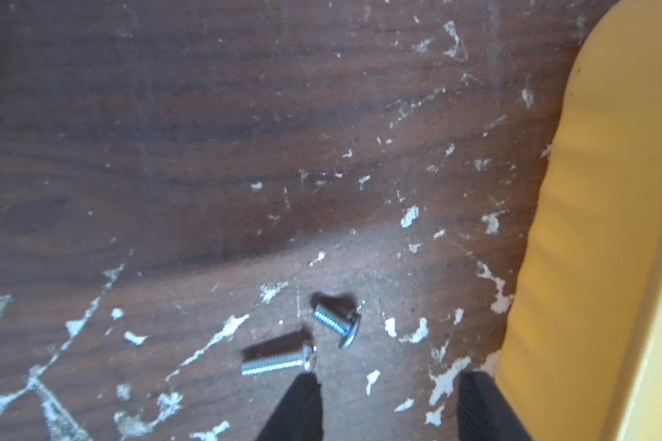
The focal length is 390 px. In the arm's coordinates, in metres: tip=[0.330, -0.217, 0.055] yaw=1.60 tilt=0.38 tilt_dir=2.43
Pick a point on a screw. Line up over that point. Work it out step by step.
Screw: at (301, 358)
Where the gripper would land: (354, 305)
Offset right in the picture ≈ -0.018 m
Offset up in the picture ≈ -0.015 m
Picture right, in the arm's axes = (cos(yaw), sin(yaw)) = (cos(1.60), sin(1.60)) = (-0.029, 1.000)
Picture up, in the arm's axes = (-sin(yaw), cos(yaw)) = (-1.000, -0.029)
Move = offset right × picture right + offset up × picture up = -0.018 × (-0.029, 1.000) + (-0.015) × (-1.000, -0.029) = (0.016, -0.018) m
New position = tip + move = (0.330, -0.217) + (0.016, -0.018) = (0.346, -0.235) m
Distance to move = √(0.016² + (-0.018)²) = 0.024 m
Lined up before the move (within 0.02 m)? 0.024 ≥ 0.02, so no
